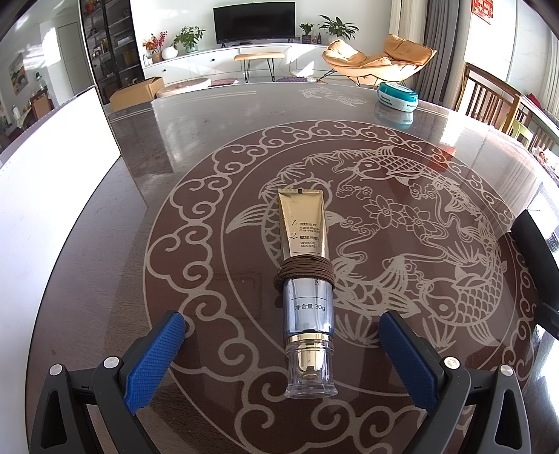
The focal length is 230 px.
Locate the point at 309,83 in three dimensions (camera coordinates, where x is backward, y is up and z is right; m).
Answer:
(-0.406, 0.293, 0.060)

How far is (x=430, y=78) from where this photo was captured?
1.733 meters

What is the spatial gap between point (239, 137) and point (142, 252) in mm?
162

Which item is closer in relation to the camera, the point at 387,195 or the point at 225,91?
the point at 387,195

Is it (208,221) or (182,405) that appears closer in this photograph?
(182,405)

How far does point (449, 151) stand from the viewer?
25.0 centimetres

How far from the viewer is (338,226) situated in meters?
0.161

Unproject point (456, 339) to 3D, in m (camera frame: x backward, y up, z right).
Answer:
(-0.102, -0.068, 0.112)

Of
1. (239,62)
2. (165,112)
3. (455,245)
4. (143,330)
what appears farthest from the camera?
(239,62)

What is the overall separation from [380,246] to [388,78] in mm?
1836

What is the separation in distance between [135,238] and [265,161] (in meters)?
0.133

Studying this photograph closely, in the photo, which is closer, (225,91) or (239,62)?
(225,91)

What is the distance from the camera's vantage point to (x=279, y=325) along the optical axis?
11.7 cm

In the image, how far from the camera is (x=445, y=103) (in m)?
1.740

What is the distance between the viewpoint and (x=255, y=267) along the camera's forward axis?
5.52 inches

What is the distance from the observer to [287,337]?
0.094m

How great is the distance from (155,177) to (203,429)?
215mm

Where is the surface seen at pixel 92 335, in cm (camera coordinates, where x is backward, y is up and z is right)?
(-10.5, -6.9, -12.6)

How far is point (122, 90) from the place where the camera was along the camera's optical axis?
1.930m

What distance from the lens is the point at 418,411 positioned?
78mm

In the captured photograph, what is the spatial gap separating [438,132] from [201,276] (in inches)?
15.28

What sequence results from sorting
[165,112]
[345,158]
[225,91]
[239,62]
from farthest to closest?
1. [239,62]
2. [225,91]
3. [165,112]
4. [345,158]

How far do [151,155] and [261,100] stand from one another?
0.191m
